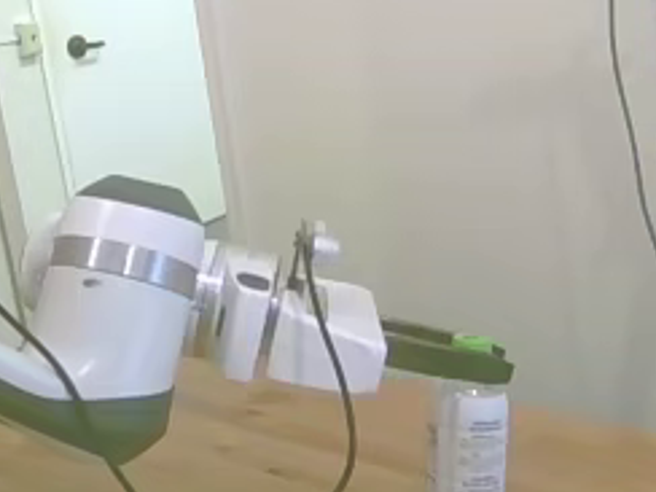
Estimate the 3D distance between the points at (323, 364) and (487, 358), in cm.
14.1
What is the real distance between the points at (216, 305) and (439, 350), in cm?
16.1
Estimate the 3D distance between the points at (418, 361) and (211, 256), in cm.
16.4
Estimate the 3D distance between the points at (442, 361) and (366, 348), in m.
0.096
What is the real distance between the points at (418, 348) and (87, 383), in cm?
24.2
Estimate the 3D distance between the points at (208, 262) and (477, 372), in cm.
20.7
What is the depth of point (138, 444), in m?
0.638
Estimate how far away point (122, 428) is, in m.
0.625
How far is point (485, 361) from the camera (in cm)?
75.4
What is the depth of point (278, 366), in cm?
68.6
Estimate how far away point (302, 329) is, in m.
0.680
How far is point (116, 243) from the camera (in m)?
0.646
